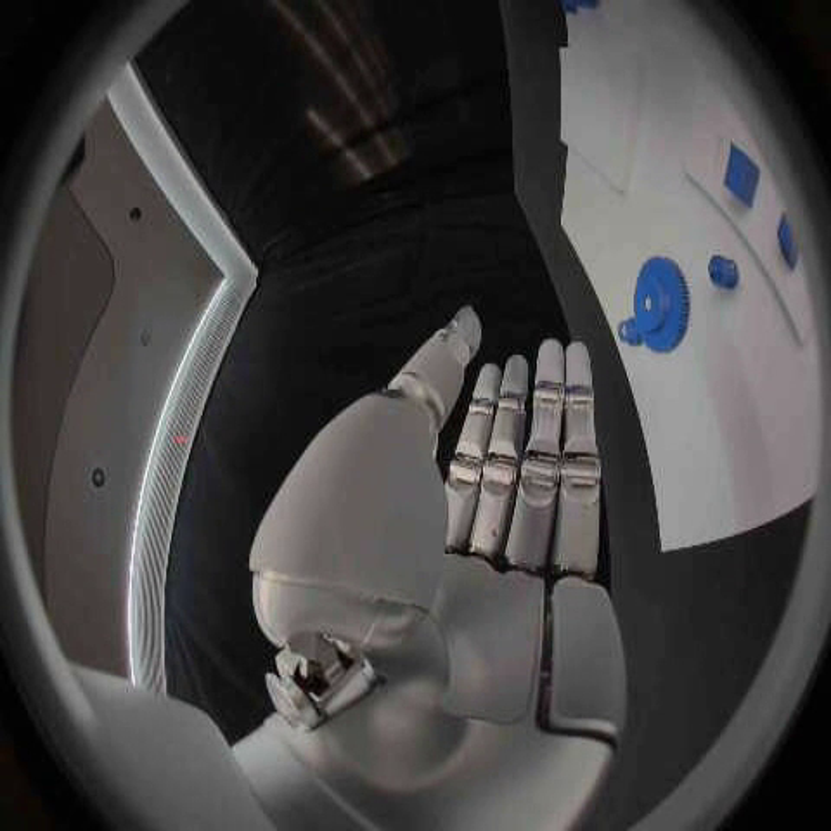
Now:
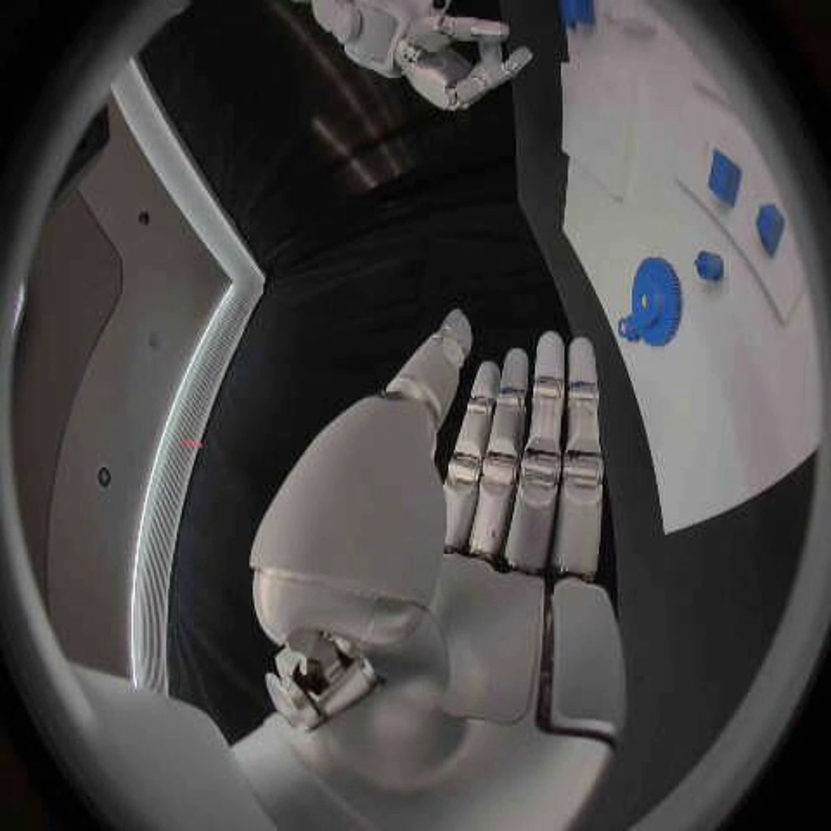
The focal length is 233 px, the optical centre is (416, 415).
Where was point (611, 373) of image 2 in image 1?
[610, 375]
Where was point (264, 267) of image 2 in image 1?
[256, 261]
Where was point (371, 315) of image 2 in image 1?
[365, 310]
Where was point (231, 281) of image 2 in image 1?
[223, 275]
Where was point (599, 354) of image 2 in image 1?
[597, 355]
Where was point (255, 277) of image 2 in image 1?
[248, 271]
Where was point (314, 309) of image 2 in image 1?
[307, 303]
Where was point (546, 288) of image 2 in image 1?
[543, 282]
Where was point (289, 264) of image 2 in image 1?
[283, 257]
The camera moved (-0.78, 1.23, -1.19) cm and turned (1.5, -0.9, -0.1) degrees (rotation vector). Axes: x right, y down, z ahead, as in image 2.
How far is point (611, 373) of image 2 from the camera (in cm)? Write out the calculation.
In image 1: (610, 375)
Lens distortion: too large to triangulate
Estimated depth ~ 23.2 cm
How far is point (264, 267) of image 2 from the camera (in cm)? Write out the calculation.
In image 1: (256, 261)
Lens distortion: too large to triangulate
Estimated depth ~ 157.1 cm
